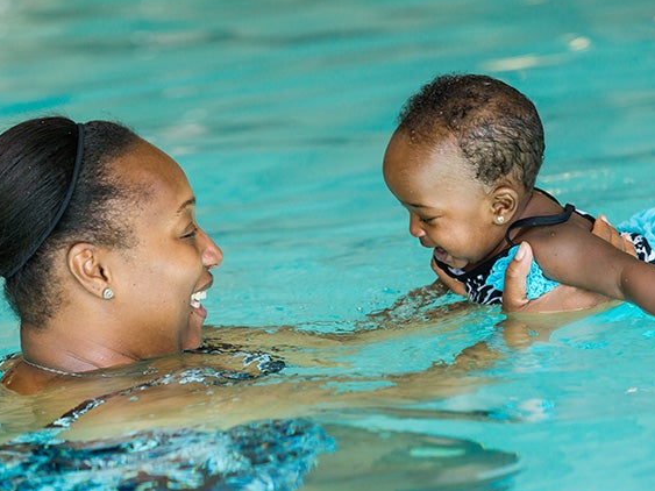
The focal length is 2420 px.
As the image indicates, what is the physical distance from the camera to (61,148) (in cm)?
579

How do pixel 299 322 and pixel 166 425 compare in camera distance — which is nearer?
pixel 166 425

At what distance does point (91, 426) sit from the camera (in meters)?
5.58

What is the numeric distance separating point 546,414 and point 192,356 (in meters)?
0.96

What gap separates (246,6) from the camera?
62.2 feet

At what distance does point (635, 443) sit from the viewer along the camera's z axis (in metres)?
5.87

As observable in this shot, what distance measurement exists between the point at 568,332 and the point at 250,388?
5.19ft

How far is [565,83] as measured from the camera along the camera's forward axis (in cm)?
1428

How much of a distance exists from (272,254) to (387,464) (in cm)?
440

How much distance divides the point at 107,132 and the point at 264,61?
10115 millimetres

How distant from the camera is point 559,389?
644cm

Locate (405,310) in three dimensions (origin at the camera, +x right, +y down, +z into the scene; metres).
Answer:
(0.27, 0.22, 8.29)

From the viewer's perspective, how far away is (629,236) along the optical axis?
26.9ft

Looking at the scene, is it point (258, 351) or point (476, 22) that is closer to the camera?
point (258, 351)

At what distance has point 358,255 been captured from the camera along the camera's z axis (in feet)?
32.4

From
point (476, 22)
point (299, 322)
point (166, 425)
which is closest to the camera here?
point (166, 425)

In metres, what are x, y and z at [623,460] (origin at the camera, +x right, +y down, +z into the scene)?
(0.71, 0.51, 5.81)

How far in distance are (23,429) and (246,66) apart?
33.6ft

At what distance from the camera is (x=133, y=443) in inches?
219

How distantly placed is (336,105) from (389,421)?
8.38 metres

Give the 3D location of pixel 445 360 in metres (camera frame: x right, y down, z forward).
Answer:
(0.35, 0.34, 7.22)

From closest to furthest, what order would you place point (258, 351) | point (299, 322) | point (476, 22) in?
1. point (258, 351)
2. point (299, 322)
3. point (476, 22)

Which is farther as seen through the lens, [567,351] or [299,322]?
[299,322]
